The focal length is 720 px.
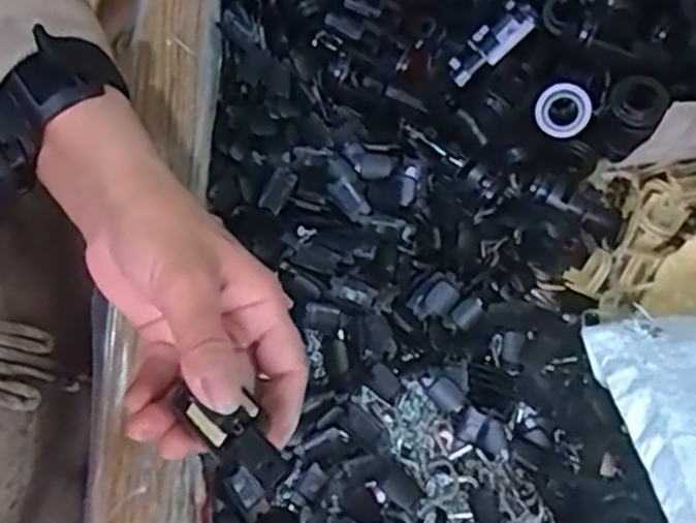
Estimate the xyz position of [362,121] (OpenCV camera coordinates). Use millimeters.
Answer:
(8, -78, 402)

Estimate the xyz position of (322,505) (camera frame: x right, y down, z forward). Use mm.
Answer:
(-12, 115, 340)

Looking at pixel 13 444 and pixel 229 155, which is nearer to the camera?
pixel 13 444

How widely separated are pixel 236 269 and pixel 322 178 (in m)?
0.107

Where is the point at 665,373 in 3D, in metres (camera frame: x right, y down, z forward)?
(0.135, 0.047, 0.306)

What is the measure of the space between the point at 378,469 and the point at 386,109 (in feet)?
0.628

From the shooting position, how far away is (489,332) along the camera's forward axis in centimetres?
36.9

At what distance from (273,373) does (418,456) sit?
0.298 ft

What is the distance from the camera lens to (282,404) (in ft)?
0.993

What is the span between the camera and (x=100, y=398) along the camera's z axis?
341 mm

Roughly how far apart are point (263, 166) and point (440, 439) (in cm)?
16.8

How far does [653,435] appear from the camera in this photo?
295 mm

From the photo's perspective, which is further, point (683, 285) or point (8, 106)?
point (683, 285)

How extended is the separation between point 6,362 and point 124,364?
5.6 cm

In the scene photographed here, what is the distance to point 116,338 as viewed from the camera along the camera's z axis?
346 millimetres

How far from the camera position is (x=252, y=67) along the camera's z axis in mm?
402

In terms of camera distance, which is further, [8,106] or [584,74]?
[584,74]

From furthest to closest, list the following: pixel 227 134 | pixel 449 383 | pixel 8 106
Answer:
pixel 227 134 > pixel 449 383 > pixel 8 106

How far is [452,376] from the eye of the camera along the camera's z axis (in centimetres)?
35.4

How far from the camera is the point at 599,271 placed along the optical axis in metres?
0.372

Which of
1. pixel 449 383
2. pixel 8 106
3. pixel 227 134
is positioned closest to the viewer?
pixel 8 106

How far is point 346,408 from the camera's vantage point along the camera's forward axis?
34.2 centimetres

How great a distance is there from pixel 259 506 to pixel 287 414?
0.201 ft
